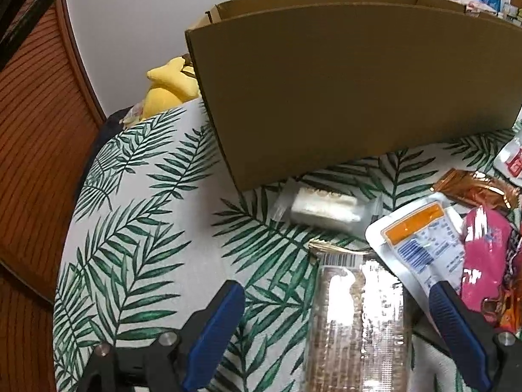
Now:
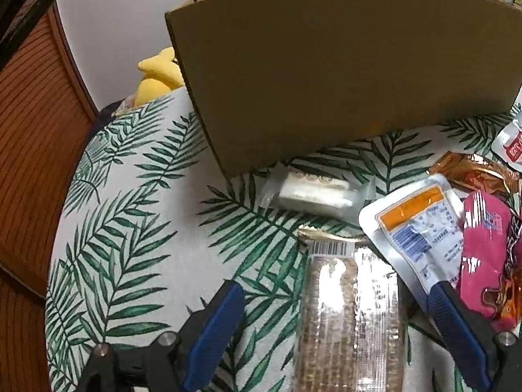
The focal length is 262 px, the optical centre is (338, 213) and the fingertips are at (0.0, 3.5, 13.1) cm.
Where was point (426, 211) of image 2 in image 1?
[428, 226]
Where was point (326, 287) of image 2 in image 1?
[336, 296]
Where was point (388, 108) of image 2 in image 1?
[394, 127]
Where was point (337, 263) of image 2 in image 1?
[347, 274]
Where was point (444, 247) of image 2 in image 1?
[446, 258]
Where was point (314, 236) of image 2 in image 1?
[324, 249]
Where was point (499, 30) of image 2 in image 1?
[501, 50]
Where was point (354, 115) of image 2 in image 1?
[362, 133]
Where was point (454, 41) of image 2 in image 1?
[457, 62]
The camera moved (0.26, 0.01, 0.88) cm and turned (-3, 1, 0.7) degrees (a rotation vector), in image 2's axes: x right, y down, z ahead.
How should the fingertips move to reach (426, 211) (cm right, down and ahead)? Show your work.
Same point in image 1: (428, 226)
Lens distortion: small
With the camera's turn undone = (428, 226) rotated by (3, -1, -0.7) degrees = (423, 211)
Shift in x = 423 − 426 = -3 px, too small to triangulate
Depth ≈ 13.2 cm
Right of the camera ≈ 4.6 cm
Down from the camera ≈ -0.1 cm
From the fingertips = (right, down, depth) − fingertips = (4.6, -0.1, 13.2) − (0.0, 3.5, 13.1) = (4.6, -3.6, 0.1) cm
Between the fingers? no
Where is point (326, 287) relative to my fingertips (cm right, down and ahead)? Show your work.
Same point in image 1: (336, 296)
Lens distortion: small
With the camera's turn undone = (336, 296) rotated by (3, -1, -0.7) degrees = (332, 281)
Shift in x = 332 − 326 = 6 px, too small to triangulate
Depth ≈ 11.1 cm
Right of the camera ≈ -0.5 cm
Down from the camera ≈ 3.3 cm
From the fingertips = (right, down, depth) − fingertips = (-0.5, 3.3, 11.1) − (0.0, 3.5, 13.1) = (-0.5, -0.2, -2.0) cm
Between the fingers? yes
